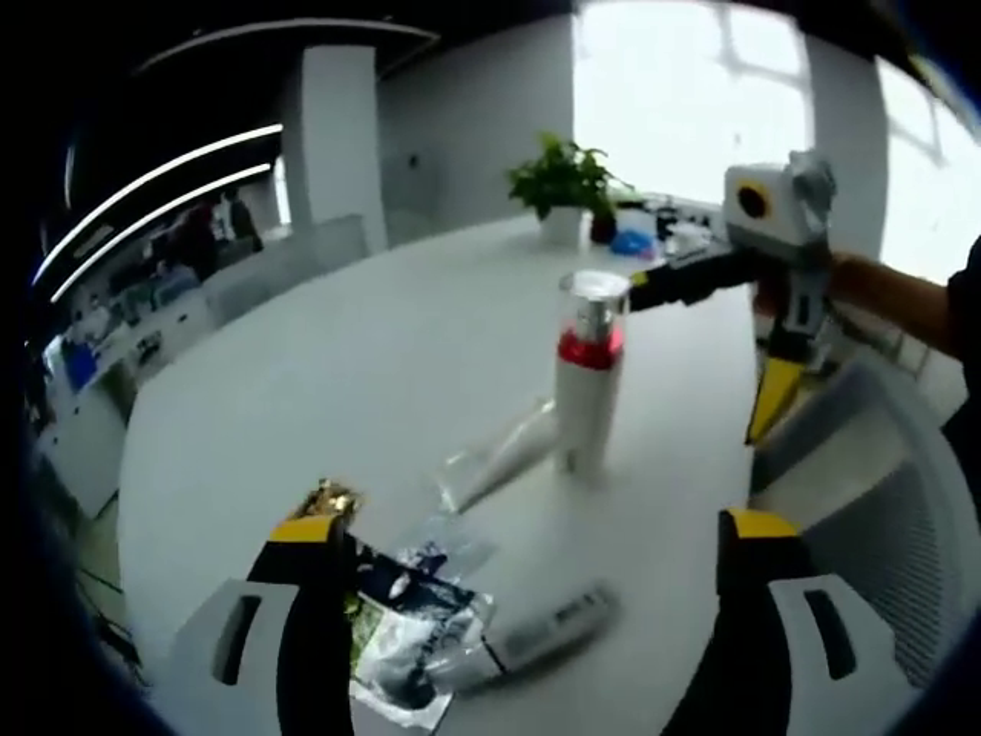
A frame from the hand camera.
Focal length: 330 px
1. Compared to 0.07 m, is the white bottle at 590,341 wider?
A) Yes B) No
B)
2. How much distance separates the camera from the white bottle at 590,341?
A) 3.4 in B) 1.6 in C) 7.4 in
C)
